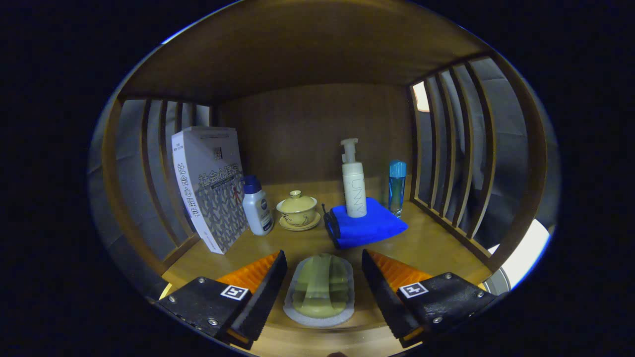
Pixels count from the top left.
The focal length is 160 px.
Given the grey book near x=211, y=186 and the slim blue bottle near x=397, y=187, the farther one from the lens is the slim blue bottle.
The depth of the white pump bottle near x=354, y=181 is 33 centimeters.
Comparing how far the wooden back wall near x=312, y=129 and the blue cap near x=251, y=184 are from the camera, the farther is the wooden back wall.
